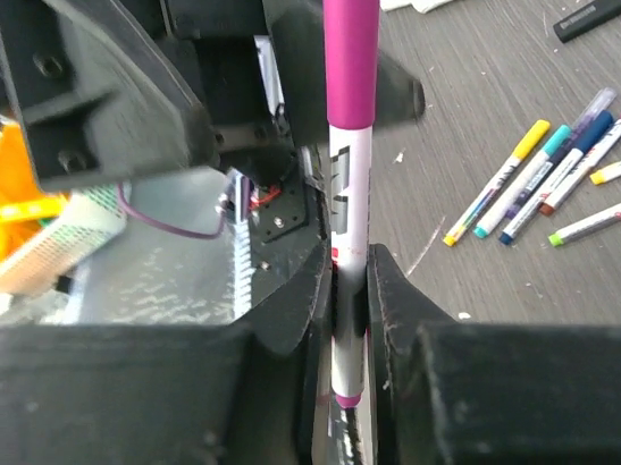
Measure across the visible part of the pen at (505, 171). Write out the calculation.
Physical span ≈ 14.2 cm
Opposite edges: (447, 245), (545, 121)
Span in pixels = √((545 − 447)² + (245 − 121)²) = 158 px
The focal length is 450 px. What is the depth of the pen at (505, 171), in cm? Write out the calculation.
Depth = focal length × physical span ÷ span in pixels = 450 × 14.2 ÷ 158 = 40.4 cm
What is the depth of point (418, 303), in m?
0.09
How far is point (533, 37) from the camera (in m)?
0.46
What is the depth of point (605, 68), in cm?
40.1
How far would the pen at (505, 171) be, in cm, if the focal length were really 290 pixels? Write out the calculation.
Depth = focal length × physical span ÷ span in pixels = 290 × 14.2 ÷ 158 = 26.1 cm
